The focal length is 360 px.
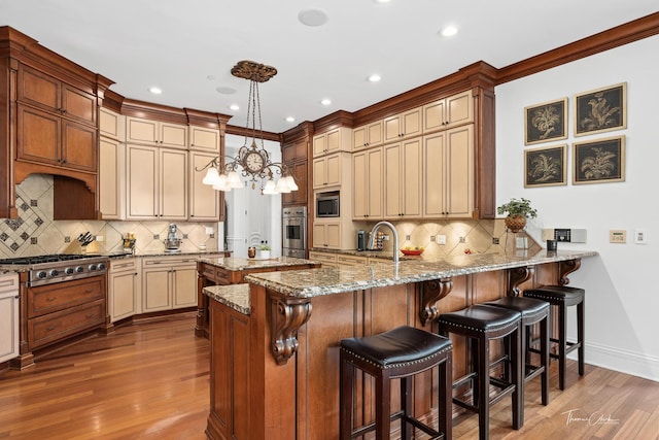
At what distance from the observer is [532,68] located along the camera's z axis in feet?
11.8

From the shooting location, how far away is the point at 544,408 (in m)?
2.43

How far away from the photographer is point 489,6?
2699 mm

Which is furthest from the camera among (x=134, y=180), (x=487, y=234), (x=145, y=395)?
(x=134, y=180)

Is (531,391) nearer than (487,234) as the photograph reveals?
Yes

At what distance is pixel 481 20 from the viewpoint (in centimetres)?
288

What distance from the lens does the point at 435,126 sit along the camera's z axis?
4219 millimetres

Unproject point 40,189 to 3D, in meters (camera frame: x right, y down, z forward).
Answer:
(-3.30, -0.35, 4.09)

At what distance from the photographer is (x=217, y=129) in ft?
17.9

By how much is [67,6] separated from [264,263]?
103 inches

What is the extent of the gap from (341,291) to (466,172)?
2.90 meters

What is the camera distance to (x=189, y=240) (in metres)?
5.48

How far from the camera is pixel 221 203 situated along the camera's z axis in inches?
219

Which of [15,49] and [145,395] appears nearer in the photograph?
[145,395]

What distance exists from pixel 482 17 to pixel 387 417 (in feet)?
9.66

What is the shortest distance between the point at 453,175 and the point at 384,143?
1188 mm

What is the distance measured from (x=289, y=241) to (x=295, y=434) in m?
4.72

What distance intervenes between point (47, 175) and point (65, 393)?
8.83 feet

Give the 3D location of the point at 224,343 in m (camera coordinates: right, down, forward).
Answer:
(-0.58, 0.68, 1.97)

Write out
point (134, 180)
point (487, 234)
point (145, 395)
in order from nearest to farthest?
point (145, 395)
point (487, 234)
point (134, 180)

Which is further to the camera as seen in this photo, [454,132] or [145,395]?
[454,132]

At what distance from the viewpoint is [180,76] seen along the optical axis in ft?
13.0

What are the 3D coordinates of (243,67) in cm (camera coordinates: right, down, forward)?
(-90, -159, 373)
